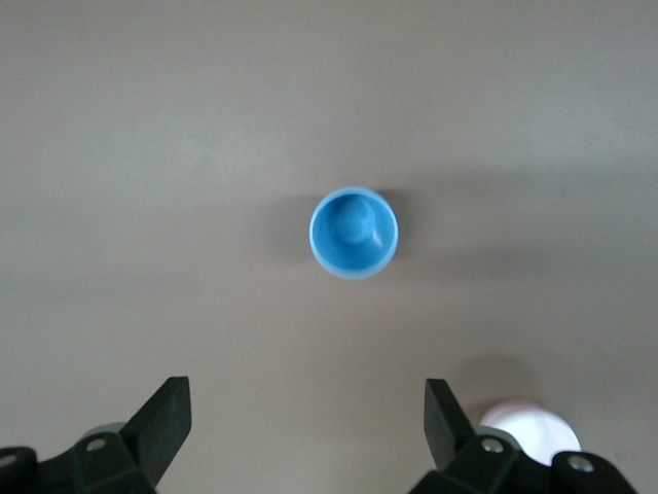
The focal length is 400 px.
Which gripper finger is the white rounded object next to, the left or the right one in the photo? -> Right
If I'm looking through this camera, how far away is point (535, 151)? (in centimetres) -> 44.7
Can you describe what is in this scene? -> An empty blue cup stands upright on a pale greyish surface, seen from above. Two black gripper fingers reach in from the bottom corners. A bright white rounded object is partly hidden behind one of them.
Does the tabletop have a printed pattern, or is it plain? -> Plain, with soft shadows
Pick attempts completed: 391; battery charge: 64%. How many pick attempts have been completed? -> 391 pick attempts have been completed.
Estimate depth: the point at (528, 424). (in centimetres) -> 48.8
